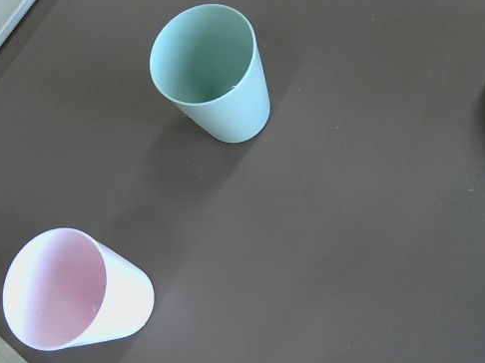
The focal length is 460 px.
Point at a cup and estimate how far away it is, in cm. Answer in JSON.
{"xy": [207, 68], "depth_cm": 36.7}
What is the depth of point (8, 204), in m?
0.416
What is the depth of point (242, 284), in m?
0.350
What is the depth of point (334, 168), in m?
0.356
